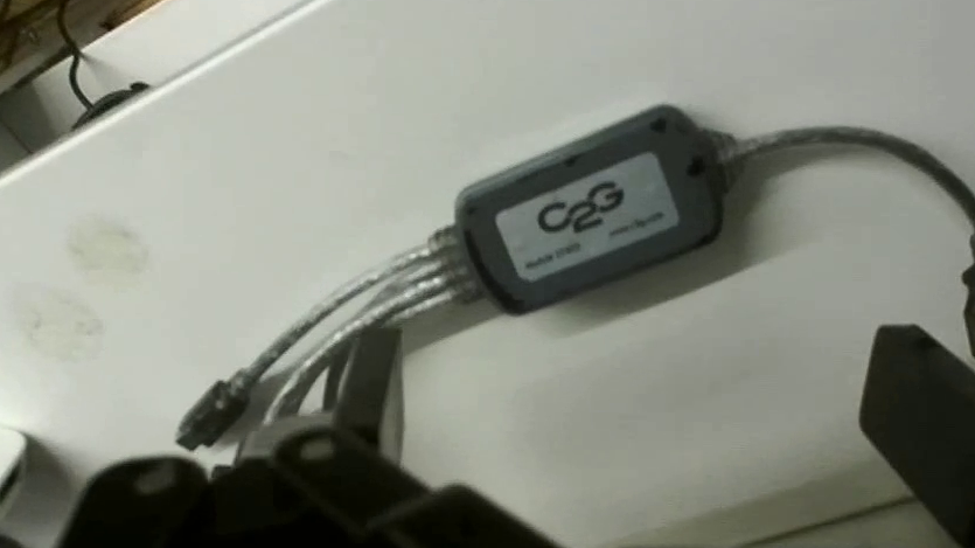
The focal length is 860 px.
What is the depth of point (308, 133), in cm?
19.2
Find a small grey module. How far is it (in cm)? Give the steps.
Location: (608, 208)
Edges: (507, 250), (668, 185)
Size in pixels = sqrt((668 - 507)^2 + (250 - 185)^2) = 174 px
Physical size: about 3.8 cm
Distance = focal length * physical size / size in pixels = 860 * 3.8 / 174 = 18.8 cm
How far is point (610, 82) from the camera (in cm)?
18.3
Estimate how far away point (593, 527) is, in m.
0.258
